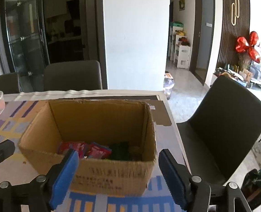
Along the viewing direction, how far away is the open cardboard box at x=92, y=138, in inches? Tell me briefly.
Along the camera's viewing axis, the open cardboard box at x=92, y=138 is 13.8 in out.
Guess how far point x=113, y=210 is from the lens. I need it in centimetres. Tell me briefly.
Relative to the camera, point x=113, y=210 sits at a depth of 22.9 cm.
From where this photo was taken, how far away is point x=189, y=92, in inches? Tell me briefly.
The estimated depth of point x=189, y=92 from the camera is 90.4 in.
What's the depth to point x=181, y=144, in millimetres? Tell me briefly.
The range from the camera to point x=181, y=144 is 387 mm.
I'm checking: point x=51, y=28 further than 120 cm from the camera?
Yes
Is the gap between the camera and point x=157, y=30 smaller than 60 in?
Yes
